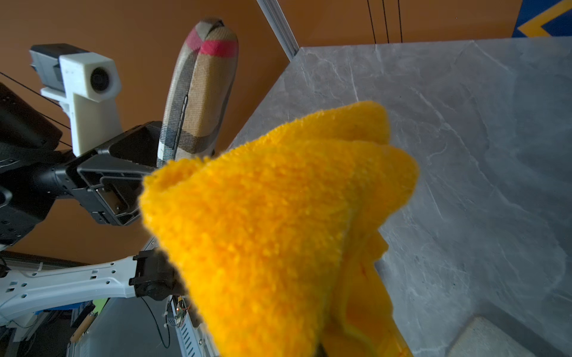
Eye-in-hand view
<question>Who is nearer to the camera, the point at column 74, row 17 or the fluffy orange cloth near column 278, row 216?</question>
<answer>fluffy orange cloth near column 278, row 216</answer>
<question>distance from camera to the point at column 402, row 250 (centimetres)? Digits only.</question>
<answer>31.8</answer>
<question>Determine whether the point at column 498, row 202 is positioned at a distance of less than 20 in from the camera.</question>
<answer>yes</answer>
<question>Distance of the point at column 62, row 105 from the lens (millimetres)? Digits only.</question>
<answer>185</answer>
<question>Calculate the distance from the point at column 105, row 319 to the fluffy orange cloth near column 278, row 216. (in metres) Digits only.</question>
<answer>0.958</answer>
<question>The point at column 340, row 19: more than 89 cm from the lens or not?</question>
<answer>no</answer>
